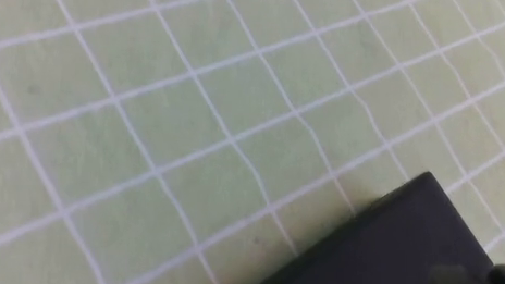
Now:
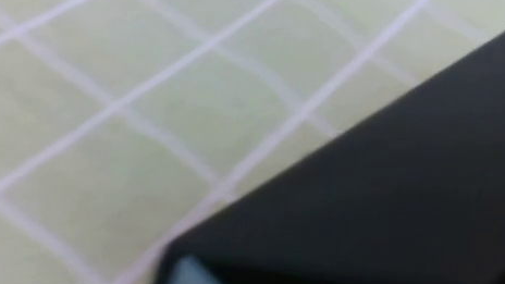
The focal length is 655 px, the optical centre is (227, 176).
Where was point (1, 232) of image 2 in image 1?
[66, 237]
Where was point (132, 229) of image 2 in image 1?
[139, 257]
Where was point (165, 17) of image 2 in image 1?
[206, 112]
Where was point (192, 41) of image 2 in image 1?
[216, 135]
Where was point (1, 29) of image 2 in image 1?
[101, 96]
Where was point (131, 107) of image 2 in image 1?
[163, 174]
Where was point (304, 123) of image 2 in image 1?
[266, 215]
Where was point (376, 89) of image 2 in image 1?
[323, 204]
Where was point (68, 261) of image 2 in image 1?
[98, 267]
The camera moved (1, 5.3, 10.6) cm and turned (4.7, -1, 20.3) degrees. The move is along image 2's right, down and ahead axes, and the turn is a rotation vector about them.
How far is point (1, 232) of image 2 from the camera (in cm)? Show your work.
Match in image 1: (66, 237)
Lens distortion: small
With the camera's turn undone = (66, 237) rotated by (-4.7, 1, -20.3) degrees = (117, 341)
Parallax in x = 117 - 1 = 116 px
Pixels from centre = 117 - 227 = -110 px
Depth = (focal length · move right - pixels from centre · move ahead) / parallax = (655 · 1 - (-110) · 10.6) / 116 = (655 - (-1166)) / 116 = 1821 / 116 = 15.7 cm
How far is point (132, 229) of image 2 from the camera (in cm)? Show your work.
Match in image 1: (139, 257)
Lens distortion: small
With the camera's turn undone = (139, 257) rotated by (-4.7, 1, -20.3) degrees = (193, 335)
Parallax in y = 335 - 229 = 106 px
Pixels from centre = 335 - 176 = 159 px
Depth = (focal length · move down - pixels from centre · move ahead) / parallax = (655 · 5.3 - 159 · 10.6) / 106 = (3471.5 - 1685.4) / 106 = 1786.1 / 106 = 16.8 cm
